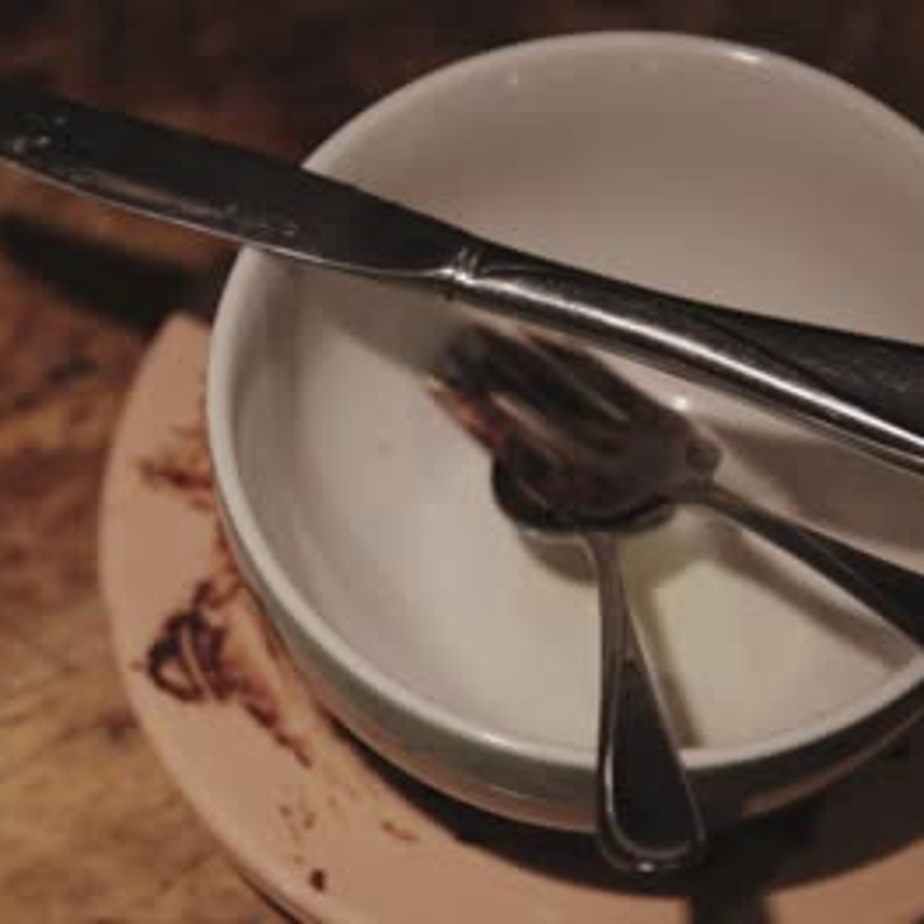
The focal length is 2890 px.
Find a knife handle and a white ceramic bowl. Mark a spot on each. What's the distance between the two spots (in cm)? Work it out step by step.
Knife handle: pixel (845, 383), depth ~ 46.7 cm
White ceramic bowl: pixel (698, 589), depth ~ 54.0 cm
Offset across the image ~ 4.0 cm
Depth offset = 54.0 - 46.7 = 7.3 cm
Total distance = sqrt(offset across the image**2 + depth offset**2) = sqrt(4.0**2 + 7.3**2) = 8.3 cm
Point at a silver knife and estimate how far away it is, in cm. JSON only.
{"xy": [579, 302], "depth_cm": 49.2}
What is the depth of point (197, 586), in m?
0.533
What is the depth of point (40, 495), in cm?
56.7
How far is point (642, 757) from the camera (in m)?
0.455
